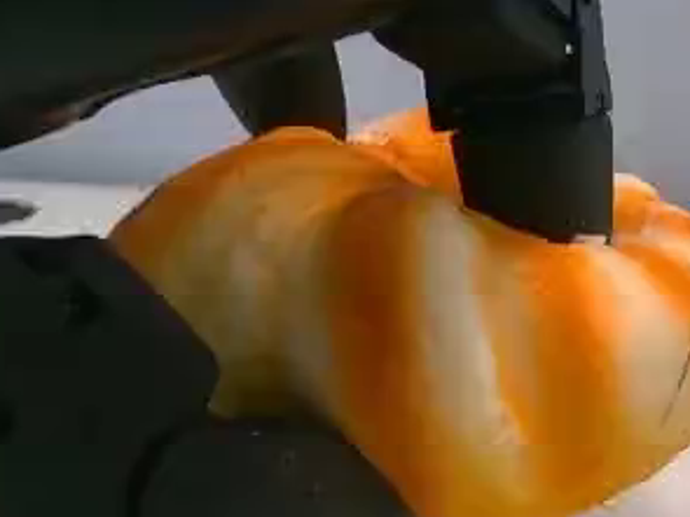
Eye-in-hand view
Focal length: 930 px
the point at (x=642, y=97) farther than the point at (x=670, y=508) by	21.6 cm.
the point at (x=672, y=188) z-depth	45.2 cm.
measured distance the point at (x=672, y=188) to the point at (x=642, y=97)	5.2 cm.
the point at (x=684, y=143) distance from lens	43.9 cm.
